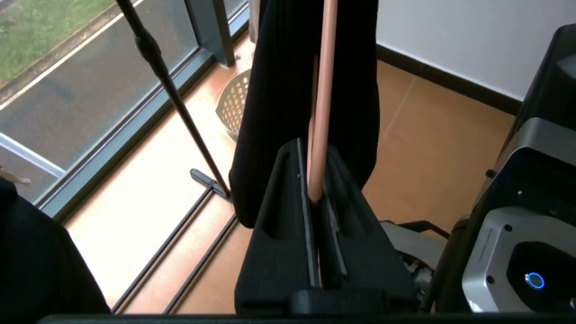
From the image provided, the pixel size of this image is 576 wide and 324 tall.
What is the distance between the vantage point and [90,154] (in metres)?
1.250

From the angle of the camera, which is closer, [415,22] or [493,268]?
[493,268]

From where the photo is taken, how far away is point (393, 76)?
4.915 ft

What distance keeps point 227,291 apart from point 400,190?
79.0cm

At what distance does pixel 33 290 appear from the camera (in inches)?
13.77

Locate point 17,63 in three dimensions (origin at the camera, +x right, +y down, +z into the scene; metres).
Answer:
(-0.807, -0.301, 0.873)

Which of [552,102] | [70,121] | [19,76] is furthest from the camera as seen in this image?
[70,121]

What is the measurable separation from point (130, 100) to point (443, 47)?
1451 mm

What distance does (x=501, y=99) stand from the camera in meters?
1.355

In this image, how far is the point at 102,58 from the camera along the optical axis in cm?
109.9

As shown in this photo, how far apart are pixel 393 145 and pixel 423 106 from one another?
28.2 cm

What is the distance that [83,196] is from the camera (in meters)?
1.215

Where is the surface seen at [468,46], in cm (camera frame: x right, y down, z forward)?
(80.6, -51.5, 127.3)

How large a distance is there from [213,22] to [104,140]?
0.707 metres

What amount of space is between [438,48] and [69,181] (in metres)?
1.734

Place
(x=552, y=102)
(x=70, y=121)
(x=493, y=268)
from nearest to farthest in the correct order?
(x=493, y=268) → (x=552, y=102) → (x=70, y=121)

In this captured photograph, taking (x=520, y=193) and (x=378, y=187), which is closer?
(x=520, y=193)

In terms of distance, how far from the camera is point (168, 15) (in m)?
1.251

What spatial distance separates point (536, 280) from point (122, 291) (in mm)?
1206

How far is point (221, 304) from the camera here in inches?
40.92

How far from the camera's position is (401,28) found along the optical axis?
1.376 meters

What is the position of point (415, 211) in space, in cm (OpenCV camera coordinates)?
(52.4, 19.7, 117.4)

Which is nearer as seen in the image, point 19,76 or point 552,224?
point 552,224
